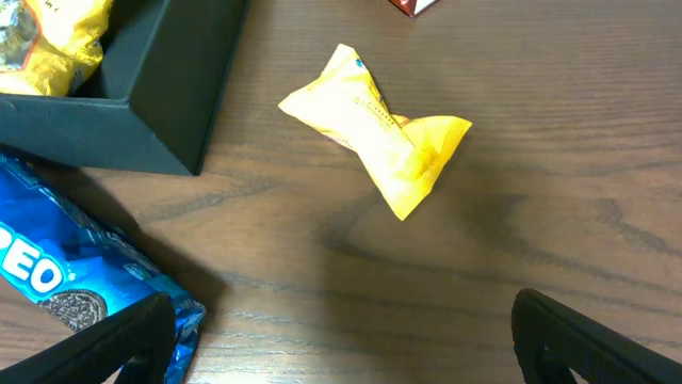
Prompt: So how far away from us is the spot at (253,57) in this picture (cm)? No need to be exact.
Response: 26 cm

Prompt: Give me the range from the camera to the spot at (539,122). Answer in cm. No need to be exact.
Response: 24 cm

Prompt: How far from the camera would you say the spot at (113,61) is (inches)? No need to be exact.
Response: 10 in

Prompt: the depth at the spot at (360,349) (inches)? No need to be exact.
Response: 7 in

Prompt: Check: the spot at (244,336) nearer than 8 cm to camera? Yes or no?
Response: no

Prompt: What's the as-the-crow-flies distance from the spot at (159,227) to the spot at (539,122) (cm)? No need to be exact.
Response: 26 cm

